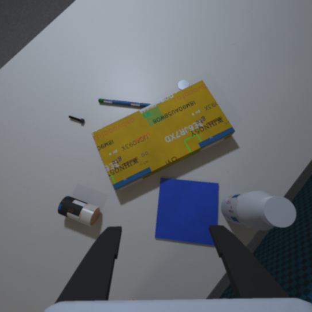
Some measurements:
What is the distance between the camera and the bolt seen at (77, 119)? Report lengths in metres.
0.384 meters

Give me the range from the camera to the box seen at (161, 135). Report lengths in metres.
0.340 meters

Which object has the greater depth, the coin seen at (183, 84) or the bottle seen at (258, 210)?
The coin

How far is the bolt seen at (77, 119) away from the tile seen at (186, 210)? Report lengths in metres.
0.274 meters

